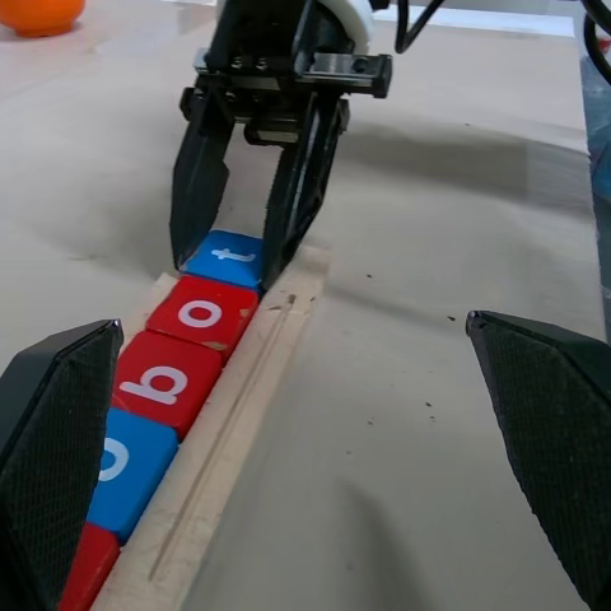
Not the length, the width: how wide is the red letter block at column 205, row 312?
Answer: ~3 centimeters
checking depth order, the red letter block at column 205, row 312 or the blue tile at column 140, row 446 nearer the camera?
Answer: the blue tile
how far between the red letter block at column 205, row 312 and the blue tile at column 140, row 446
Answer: ~5 centimeters
